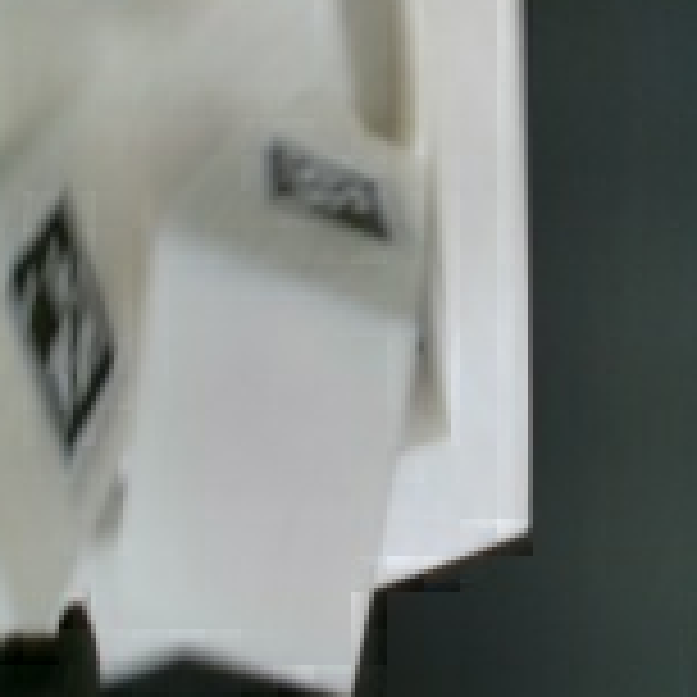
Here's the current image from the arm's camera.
How much distance separates the camera from the white wall at pixel (480, 202)?
=> Roughly 6.4 in.
Checking: how far is the spot at pixel (439, 88) from my camera right now?
=> It's 6.1 in away.
How far is it from the white wall at pixel (480, 202) over to the spot at pixel (599, 234)?
=> Somewhere around 2.2 in.
